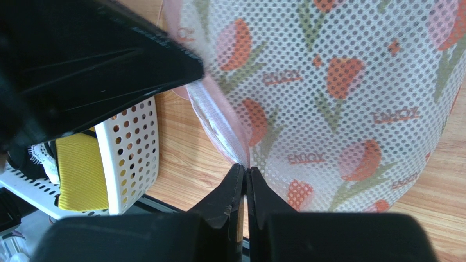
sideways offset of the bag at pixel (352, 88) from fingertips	Right by 2.3 in.
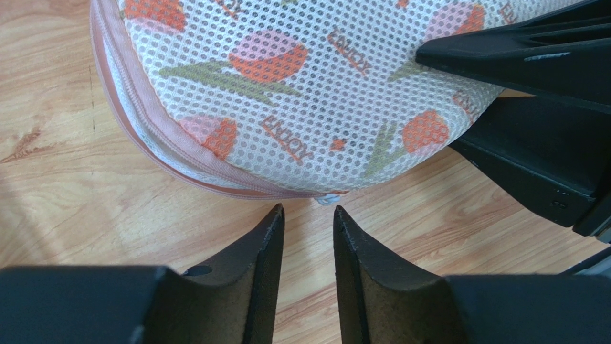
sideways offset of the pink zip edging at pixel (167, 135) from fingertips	Left by 2.0 in.
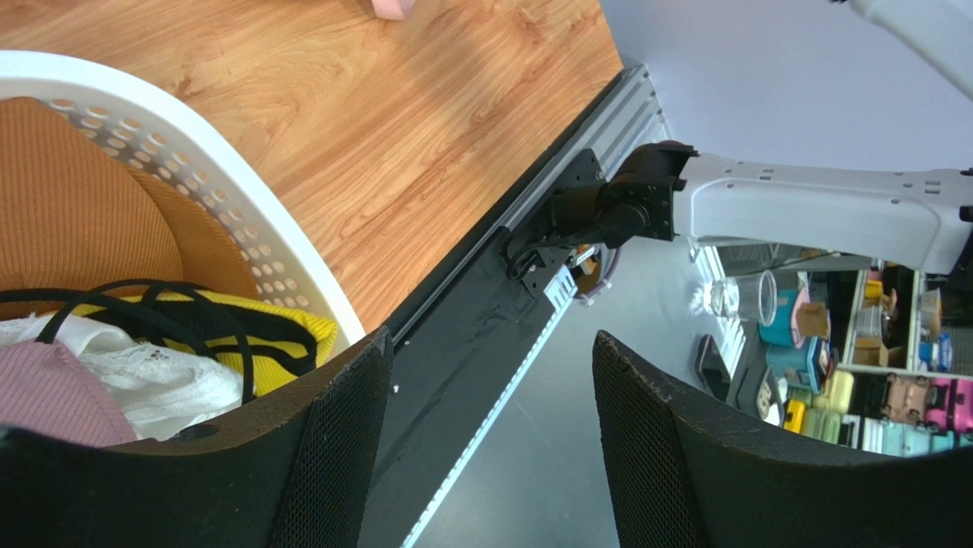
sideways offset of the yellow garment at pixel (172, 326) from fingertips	Left by 5.3 in.
